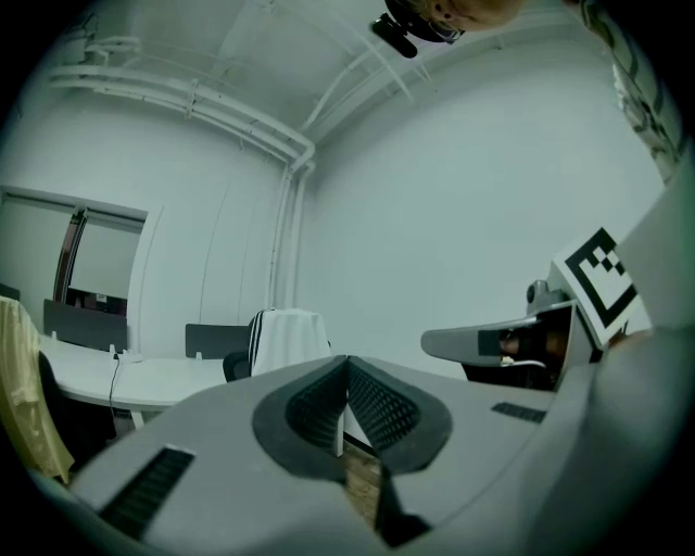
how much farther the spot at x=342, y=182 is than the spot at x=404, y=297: 63.5 centimetres
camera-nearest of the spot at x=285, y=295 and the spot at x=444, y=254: The spot at x=444, y=254
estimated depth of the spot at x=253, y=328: 55.4 centimetres
